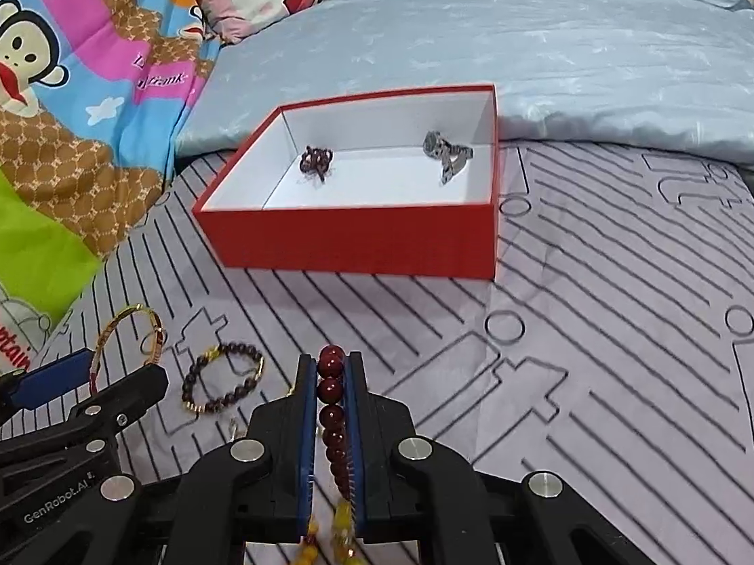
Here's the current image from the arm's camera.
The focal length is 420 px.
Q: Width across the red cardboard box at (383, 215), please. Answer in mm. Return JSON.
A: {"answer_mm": 245}
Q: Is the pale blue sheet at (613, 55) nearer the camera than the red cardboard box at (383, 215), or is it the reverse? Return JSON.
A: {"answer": "red cardboard box"}
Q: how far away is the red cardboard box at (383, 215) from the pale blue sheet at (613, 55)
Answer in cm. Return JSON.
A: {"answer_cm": 43.1}
